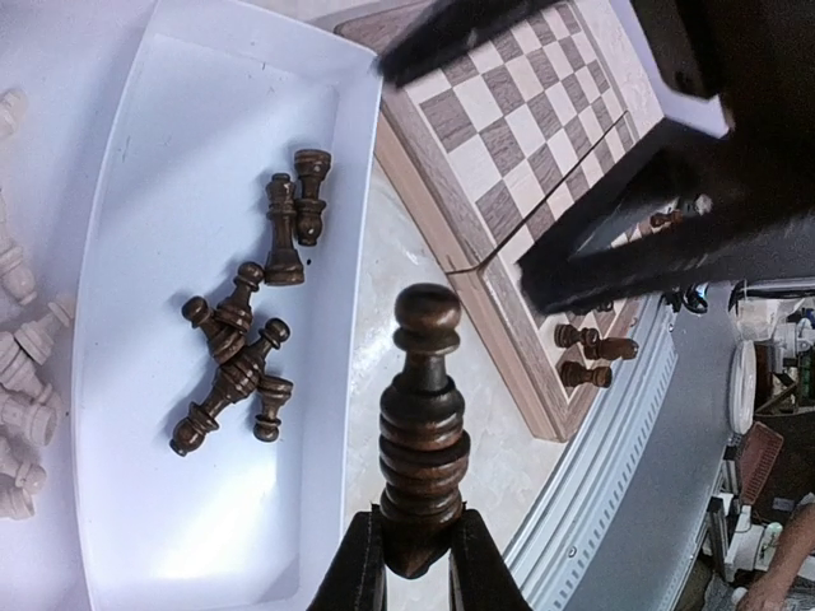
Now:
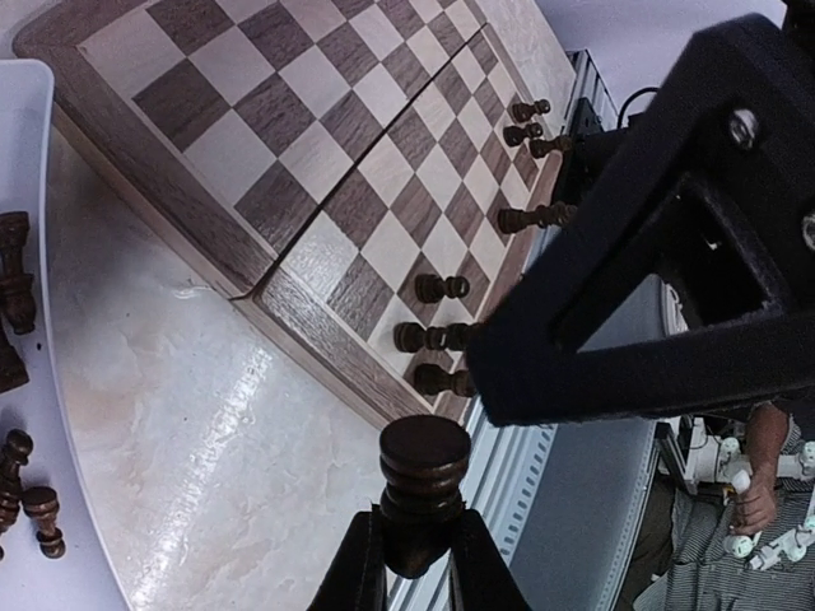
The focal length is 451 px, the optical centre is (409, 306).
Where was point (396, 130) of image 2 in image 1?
[570, 180]
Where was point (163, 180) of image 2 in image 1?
[435, 168]
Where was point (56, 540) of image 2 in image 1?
[274, 424]
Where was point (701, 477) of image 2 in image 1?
[740, 564]
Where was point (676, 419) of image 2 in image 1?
[728, 498]
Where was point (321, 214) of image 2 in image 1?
[524, 226]
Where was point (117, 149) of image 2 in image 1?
[408, 136]
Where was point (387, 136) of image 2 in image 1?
[565, 183]
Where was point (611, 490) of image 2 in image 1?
[666, 544]
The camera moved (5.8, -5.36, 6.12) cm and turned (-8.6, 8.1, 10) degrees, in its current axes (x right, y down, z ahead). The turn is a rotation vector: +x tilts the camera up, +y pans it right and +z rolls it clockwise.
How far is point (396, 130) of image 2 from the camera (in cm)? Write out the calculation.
Match in image 1: (570, 180)
Lens distortion: too large to triangulate
Depth by eye ≈ 22.9 cm
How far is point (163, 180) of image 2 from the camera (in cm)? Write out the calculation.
Match in image 1: (435, 168)
Lens distortion: too large to triangulate
Depth by eye ≈ 14.4 cm
